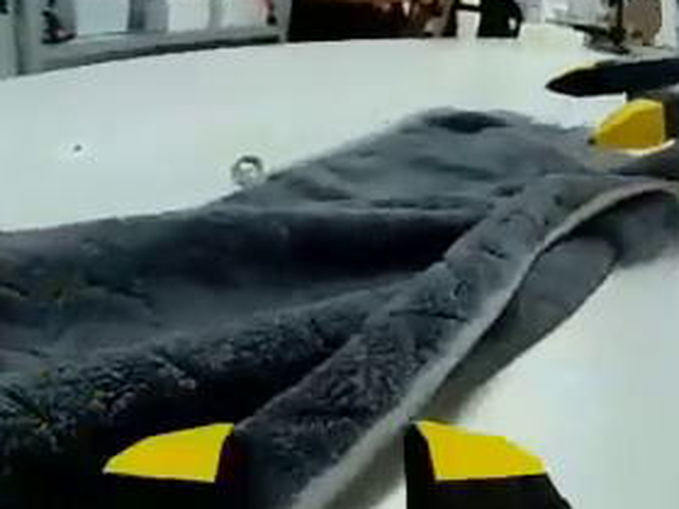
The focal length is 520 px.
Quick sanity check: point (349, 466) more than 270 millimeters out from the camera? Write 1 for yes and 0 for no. 0
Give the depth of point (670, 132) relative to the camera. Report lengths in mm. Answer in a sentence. The distance from the camera to point (670, 132) is 255 millimeters.
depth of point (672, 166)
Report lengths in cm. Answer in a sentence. Point (672, 166) lies at roughly 31.4 centimeters from the camera.
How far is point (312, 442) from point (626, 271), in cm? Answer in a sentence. Between point (312, 442) and point (626, 271), the distance is 20.6 centimeters.
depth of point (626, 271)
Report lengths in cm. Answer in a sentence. Measured from the camera, point (626, 271) is 25.2 centimeters away.
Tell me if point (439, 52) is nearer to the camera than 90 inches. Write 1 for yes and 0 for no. 1
